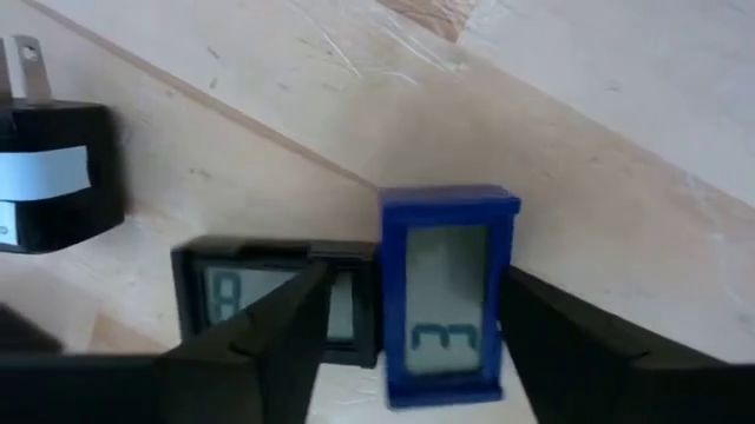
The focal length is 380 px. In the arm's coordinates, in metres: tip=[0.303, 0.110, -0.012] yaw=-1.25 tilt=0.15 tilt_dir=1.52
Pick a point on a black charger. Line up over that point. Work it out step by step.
Black charger: pixel (61, 187)
Where the gripper would land: (415, 278)
Error right in the image ≈ -0.097 m
Error up in the image ≈ 0.026 m
Image right, in the arm's axes = (cos(yaw), sin(yaw)) = (cos(-1.25), sin(-1.25)) = (0.315, -0.949)
Image up, in the arm's axes = (-sin(yaw), cos(yaw)) = (0.949, 0.315)
Move = error right × image right + error up × image up = -0.097 × (0.315, -0.949) + 0.026 × (0.949, 0.315) = (-0.006, 0.100) m
Goal = tip + move = (0.303, 0.110) + (-0.006, 0.100) = (0.297, 0.210) m
Distance to move = √((-0.006)² + 0.100²) = 0.100 m
Lined up to begin with (within 0.02 m)? 0.100 ≥ 0.02, so no
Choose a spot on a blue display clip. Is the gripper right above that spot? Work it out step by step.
Blue display clip: pixel (446, 223)
Where the gripper would land: (415, 278)
Error right in the image ≈ 0.007 m
Error up in the image ≈ 0.022 m
Image right, in the arm's axes = (cos(yaw), sin(yaw)) = (cos(-1.25), sin(-1.25)) = (0.315, -0.949)
Image up, in the arm's axes = (-sin(yaw), cos(yaw)) = (0.949, 0.315)
Move = error right × image right + error up × image up = 0.007 × (0.315, -0.949) + 0.022 × (0.949, 0.315) = (0.023, 0.000) m
Goal = tip + move = (0.303, 0.110) + (0.023, 0.000) = (0.326, 0.110) m
Distance to move = √(0.023² + 0.000²) = 0.023 m
Lined up (within 0.02 m)? 0.023 ≥ 0.02, so no
